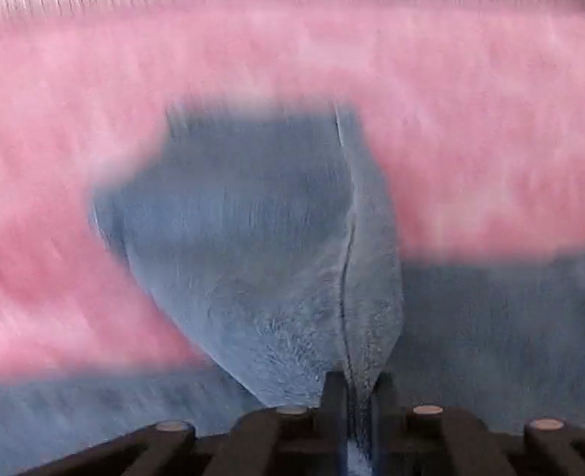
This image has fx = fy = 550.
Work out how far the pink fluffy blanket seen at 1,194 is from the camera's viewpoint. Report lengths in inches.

14.9

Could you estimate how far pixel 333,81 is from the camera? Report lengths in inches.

19.1

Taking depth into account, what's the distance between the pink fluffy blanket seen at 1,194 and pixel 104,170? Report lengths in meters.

0.085

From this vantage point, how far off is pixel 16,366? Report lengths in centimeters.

25.4

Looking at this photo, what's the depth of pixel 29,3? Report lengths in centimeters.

71.1

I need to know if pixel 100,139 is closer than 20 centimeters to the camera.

no

